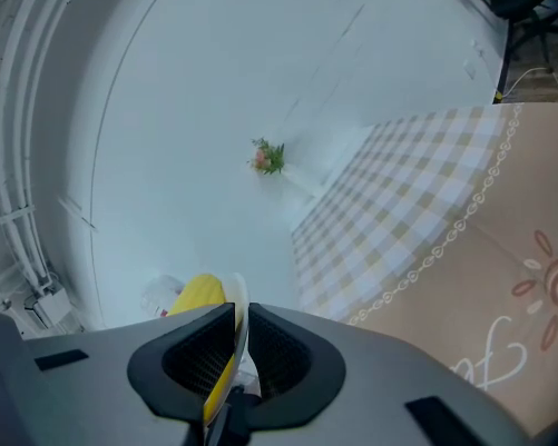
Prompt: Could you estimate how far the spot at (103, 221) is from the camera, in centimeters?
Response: Its depth is about 86 centimeters.

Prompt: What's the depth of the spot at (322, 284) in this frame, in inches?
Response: Estimated at 16 inches.

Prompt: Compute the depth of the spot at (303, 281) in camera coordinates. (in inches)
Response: Depth: 19 inches.

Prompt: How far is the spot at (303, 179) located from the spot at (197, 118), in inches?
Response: Approximately 24 inches.

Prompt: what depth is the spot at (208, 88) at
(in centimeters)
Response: 61 centimeters or so.

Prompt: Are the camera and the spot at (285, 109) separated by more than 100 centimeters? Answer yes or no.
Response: no

